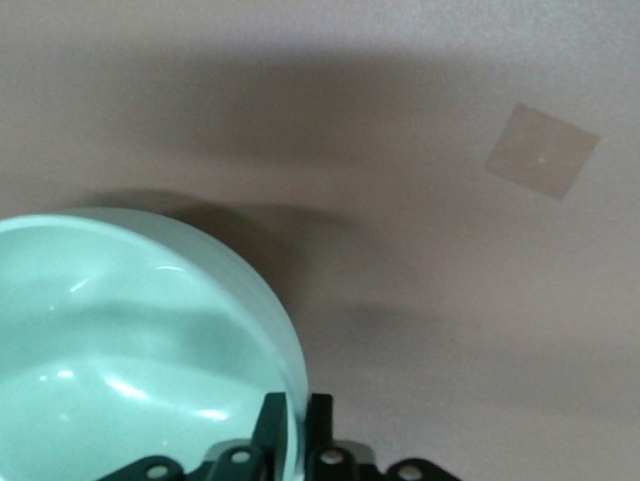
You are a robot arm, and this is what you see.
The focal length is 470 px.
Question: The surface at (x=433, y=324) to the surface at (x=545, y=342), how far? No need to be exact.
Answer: 44 mm

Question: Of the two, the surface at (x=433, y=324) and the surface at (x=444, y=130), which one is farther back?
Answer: The surface at (x=433, y=324)

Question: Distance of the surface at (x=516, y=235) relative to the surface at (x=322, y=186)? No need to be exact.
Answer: 71 mm

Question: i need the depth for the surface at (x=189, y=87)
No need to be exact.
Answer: 163 mm

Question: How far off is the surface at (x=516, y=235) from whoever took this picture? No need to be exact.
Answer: 166 mm

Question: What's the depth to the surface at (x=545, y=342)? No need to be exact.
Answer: 181 mm

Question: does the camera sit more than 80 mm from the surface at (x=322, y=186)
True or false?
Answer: True

